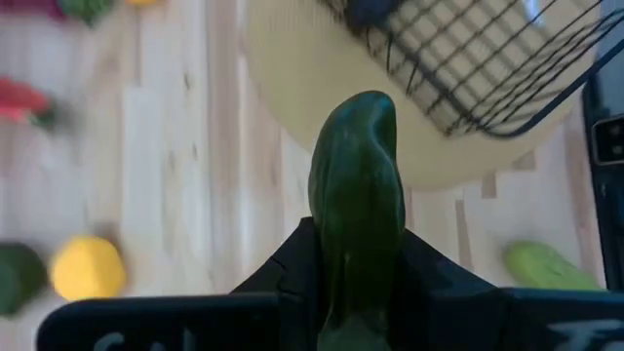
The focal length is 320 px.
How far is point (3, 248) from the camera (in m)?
0.30
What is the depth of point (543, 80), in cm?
33.1
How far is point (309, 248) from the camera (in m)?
0.08
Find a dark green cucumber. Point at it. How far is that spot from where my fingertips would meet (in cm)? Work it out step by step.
Where the fingertips would meet: at (344, 234), depth ≈ 11.0 cm
Dark green cucumber: at (358, 199), depth ≈ 7.9 cm
Ahead = object depth − fingertip depth = 7.9 − 11.0 = -3.1 cm
Right of the fingertips ≈ 0.1 cm
Down from the fingertips ≈ -1.4 cm
Total distance = √(ahead² + right² + down²) = √((-3.1)² + 0.1² + (-1.4)²) = 3.4 cm
